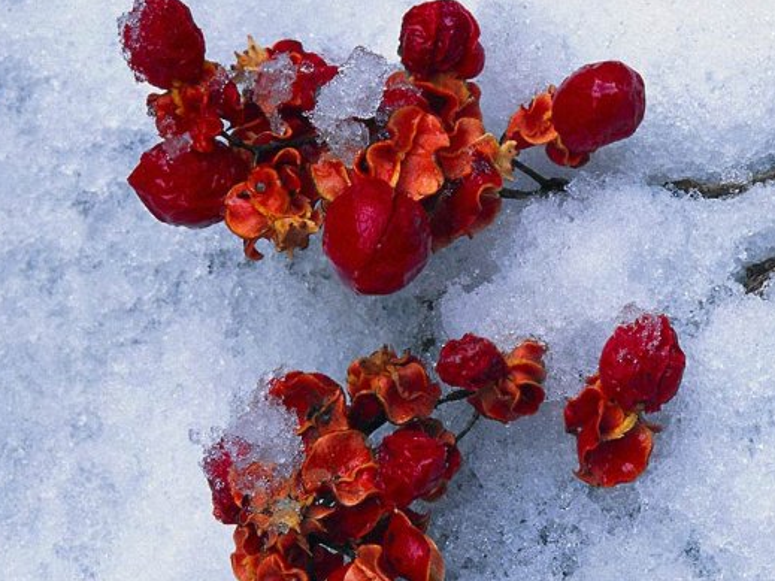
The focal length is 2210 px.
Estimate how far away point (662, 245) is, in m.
0.156
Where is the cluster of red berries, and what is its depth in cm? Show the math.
Position in the image: (362, 190)
Edge pixels: (160, 132), (626, 136)
Apparent span = sqrt((626 - 160)^2 + (136 - 132)^2) = 466 px
True span: about 3.0 cm
Distance from the camera = focal length * true span / apparent span = 2210 * 3.0 / 466 = 14.2 cm
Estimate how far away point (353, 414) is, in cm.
14.7
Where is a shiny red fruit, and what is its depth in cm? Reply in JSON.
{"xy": [377, 236], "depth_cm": 14.0}
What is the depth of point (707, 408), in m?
0.154
